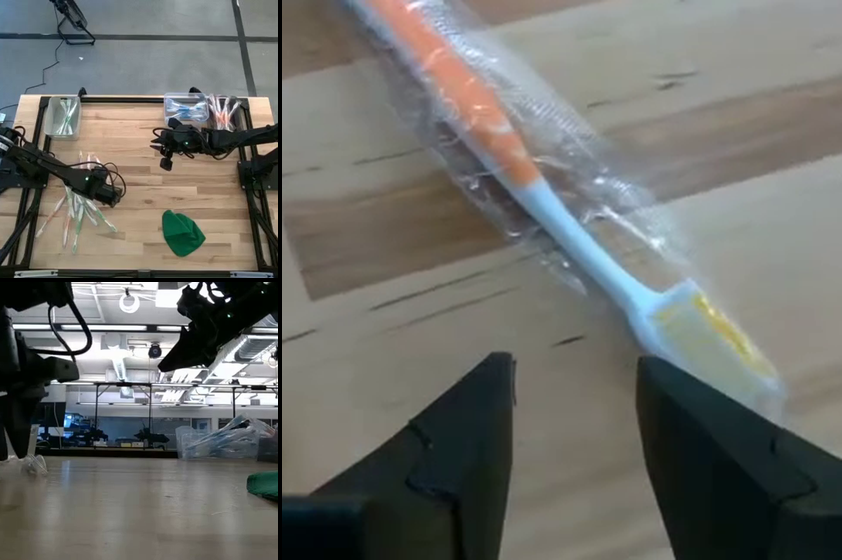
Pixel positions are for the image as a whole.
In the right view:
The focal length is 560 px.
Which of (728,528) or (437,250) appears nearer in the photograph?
(728,528)

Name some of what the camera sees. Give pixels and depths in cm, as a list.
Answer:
- orange-handled toothbrush (535, 191): 11.5 cm

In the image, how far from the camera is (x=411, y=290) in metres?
0.114

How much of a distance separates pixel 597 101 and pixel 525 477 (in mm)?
82

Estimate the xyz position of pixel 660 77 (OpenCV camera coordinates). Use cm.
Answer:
(2.0, -4.2, 11.8)

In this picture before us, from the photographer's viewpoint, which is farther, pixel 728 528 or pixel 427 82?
pixel 427 82

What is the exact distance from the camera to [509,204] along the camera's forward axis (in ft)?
0.380

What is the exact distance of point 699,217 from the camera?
0.408ft

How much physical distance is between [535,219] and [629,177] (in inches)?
0.86

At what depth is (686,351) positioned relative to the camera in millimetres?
119

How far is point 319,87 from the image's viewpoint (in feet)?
0.344

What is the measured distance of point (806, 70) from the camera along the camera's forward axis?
0.410ft

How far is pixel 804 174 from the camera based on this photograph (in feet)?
0.420

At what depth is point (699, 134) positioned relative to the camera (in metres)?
0.122

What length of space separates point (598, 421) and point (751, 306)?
4.3 cm

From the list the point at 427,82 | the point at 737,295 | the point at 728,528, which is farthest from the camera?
the point at 737,295

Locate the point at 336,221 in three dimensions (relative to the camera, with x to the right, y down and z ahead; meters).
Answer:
(-0.045, -0.012, 0.109)
